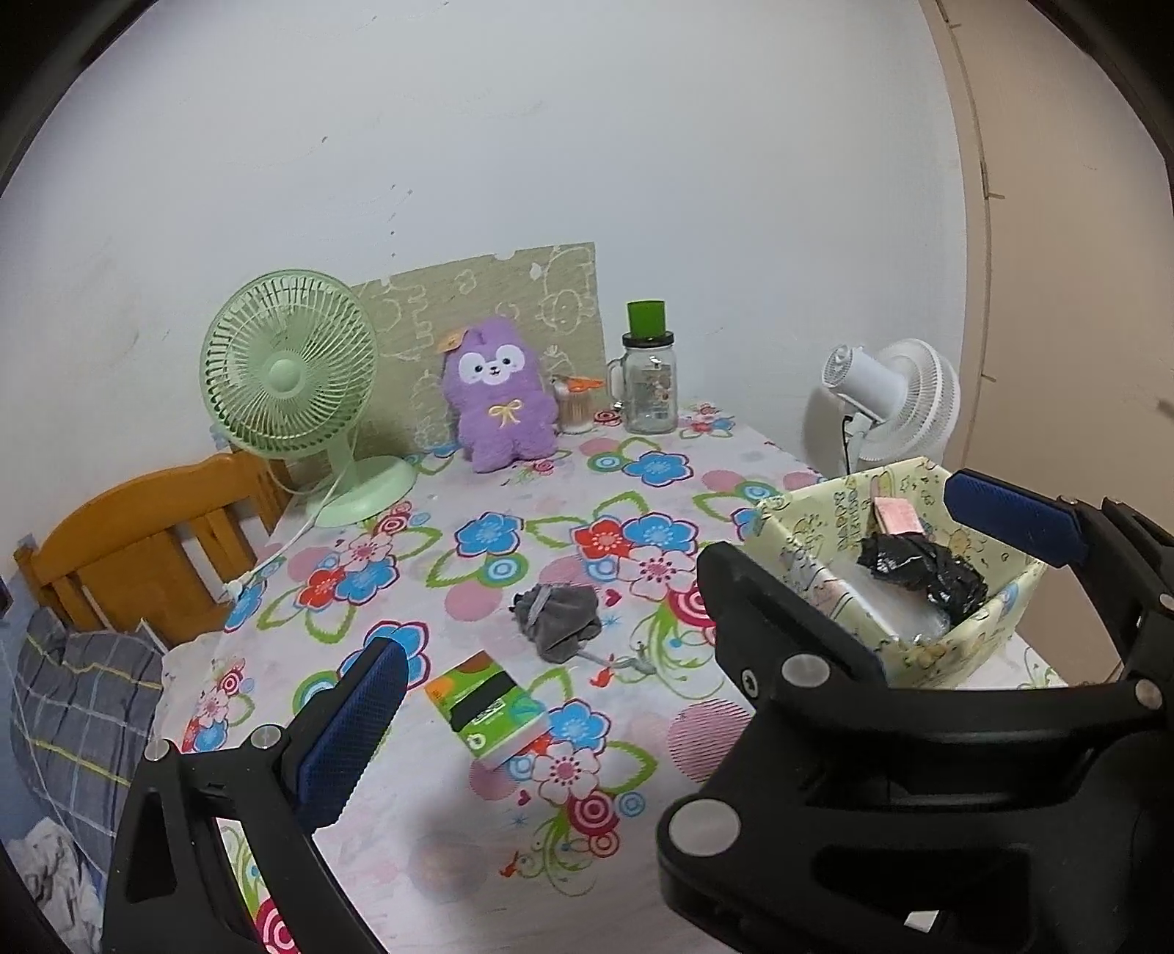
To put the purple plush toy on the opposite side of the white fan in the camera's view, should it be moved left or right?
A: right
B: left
A
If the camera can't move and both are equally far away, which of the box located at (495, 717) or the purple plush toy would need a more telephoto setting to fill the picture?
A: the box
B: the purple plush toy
A
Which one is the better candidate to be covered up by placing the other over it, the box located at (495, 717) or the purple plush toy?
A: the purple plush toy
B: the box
B
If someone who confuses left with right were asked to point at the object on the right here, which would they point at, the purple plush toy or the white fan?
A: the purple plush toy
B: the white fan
A
